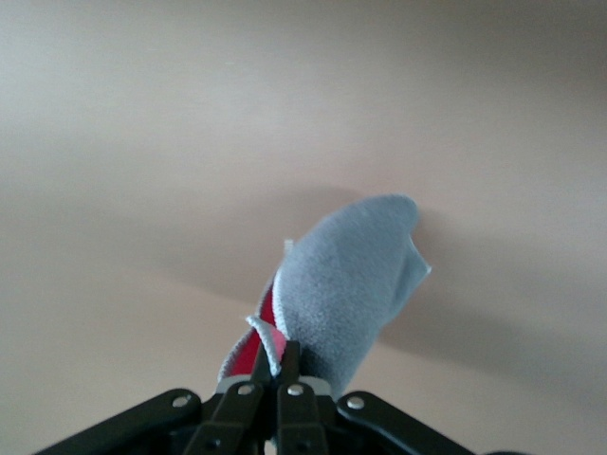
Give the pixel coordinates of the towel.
[346, 295]
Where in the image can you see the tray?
not in this picture
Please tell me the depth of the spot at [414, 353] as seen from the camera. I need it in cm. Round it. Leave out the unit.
39
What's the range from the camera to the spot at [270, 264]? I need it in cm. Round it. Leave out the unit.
41
